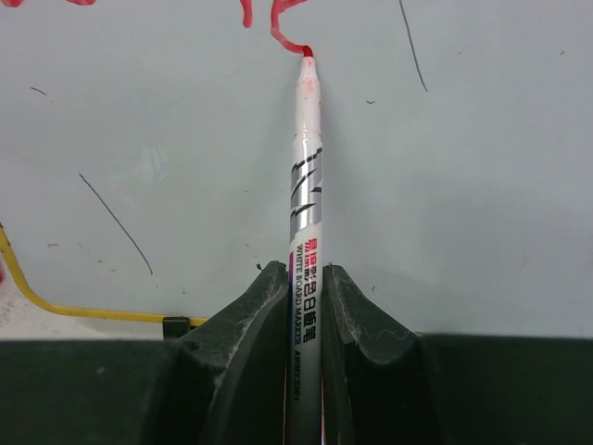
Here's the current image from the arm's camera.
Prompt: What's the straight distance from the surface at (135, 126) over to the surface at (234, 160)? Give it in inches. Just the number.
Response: 1.5

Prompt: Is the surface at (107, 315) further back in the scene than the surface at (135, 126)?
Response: Yes.

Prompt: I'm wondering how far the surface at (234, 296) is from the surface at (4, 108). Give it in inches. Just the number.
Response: 4.8

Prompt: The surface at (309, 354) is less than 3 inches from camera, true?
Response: No.

